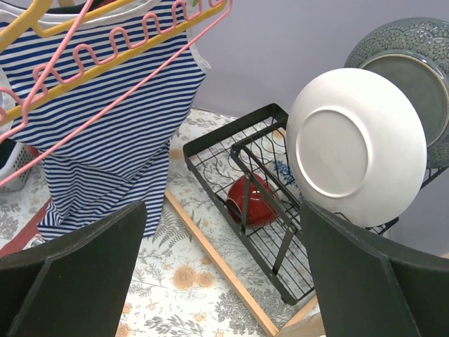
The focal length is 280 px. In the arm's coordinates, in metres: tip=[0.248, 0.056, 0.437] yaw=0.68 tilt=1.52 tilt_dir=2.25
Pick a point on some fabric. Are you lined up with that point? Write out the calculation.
Fabric: at (113, 166)
Where the gripper would land if lowered straight down: (224, 325)
Offset right in the image ≈ -0.204 m
Offset up in the image ≈ 0.237 m
Image right, in the arm's axes = (cos(yaw), sin(yaw)) = (cos(0.68), sin(0.68)) = (0.778, 0.629)
Image up, in the arm's axes = (-sin(yaw), cos(yaw)) = (-0.629, 0.778)
Move = offset right × image right + offset up × image up = -0.204 × (0.778, 0.629) + 0.237 × (-0.629, 0.778) = (-0.308, 0.056) m
New position = tip + move = (0.248, 0.056) + (-0.308, 0.056) = (-0.060, 0.112) m
Distance to move = √((-0.308)² + 0.056²) = 0.313 m
Lined up (within 0.02 m)? 0.313 ≥ 0.02, so no
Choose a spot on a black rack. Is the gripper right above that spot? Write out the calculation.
Black rack: at (237, 150)
Where the gripper would land if lowered straight down: (224, 325)
Offset right in the image ≈ 0.020 m
Offset up in the image ≈ 0.200 m
Image right, in the arm's axes = (cos(yaw), sin(yaw)) = (cos(0.68), sin(0.68)) = (0.778, 0.629)
Image up, in the arm's axes = (-sin(yaw), cos(yaw)) = (-0.629, 0.778)
Move = offset right × image right + offset up × image up = 0.020 × (0.778, 0.629) + 0.200 × (-0.629, 0.778) = (-0.110, 0.168) m
New position = tip + move = (0.248, 0.056) + (-0.110, 0.168) = (0.138, 0.224) m
Distance to move = √((-0.110)² + 0.168²) = 0.201 m
Lined up (within 0.02 m)? 0.201 ≥ 0.02, so no
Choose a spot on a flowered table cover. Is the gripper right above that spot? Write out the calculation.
Flowered table cover: at (179, 296)
Where the gripper would land if lowered straight down: (224, 325)
Offset right in the image ≈ -0.084 m
Offset up in the image ≈ 0.049 m
Image right, in the arm's axes = (cos(yaw), sin(yaw)) = (cos(0.68), sin(0.68)) = (0.778, 0.629)
Image up, in the arm's axes = (-sin(yaw), cos(yaw)) = (-0.629, 0.778)
Move = offset right × image right + offset up × image up = -0.084 × (0.778, 0.629) + 0.049 × (-0.629, 0.778) = (-0.096, -0.015) m
New position = tip + move = (0.248, 0.056) + (-0.096, -0.015) = (0.152, 0.041) m
Distance to move = √((-0.096)² + (-0.015)²) = 0.097 m
Lined up (within 0.02 m)? 0.097 ≥ 0.02, so no
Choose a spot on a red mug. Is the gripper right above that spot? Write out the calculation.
Red mug: at (262, 214)
Where the gripper would land if lowered straight down: (224, 325)
Offset right in the image ≈ 0.073 m
Offset up in the image ≈ 0.174 m
Image right, in the arm's axes = (cos(yaw), sin(yaw)) = (cos(0.68), sin(0.68)) = (0.778, 0.629)
Image up, in the arm's axes = (-sin(yaw), cos(yaw)) = (-0.629, 0.778)
Move = offset right × image right + offset up × image up = 0.073 × (0.778, 0.629) + 0.174 × (-0.629, 0.778) = (-0.053, 0.181) m
New position = tip + move = (0.248, 0.056) + (-0.053, 0.181) = (0.195, 0.237) m
Distance to move = √((-0.053)² + 0.181²) = 0.189 m
Lined up (within 0.02 m)? 0.189 ≥ 0.02, so no
